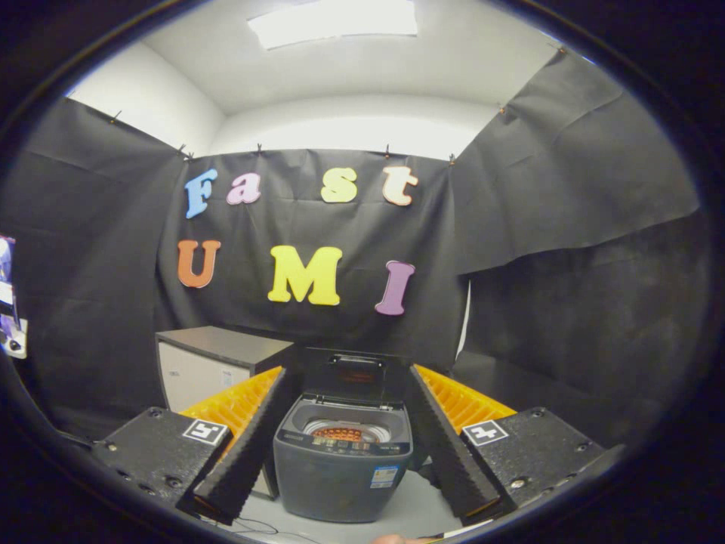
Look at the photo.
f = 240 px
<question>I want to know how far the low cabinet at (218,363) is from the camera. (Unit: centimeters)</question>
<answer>48.2</answer>
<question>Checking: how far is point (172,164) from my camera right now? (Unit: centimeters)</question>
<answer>99.5</answer>
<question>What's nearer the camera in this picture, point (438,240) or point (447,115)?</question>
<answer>point (438,240)</answer>
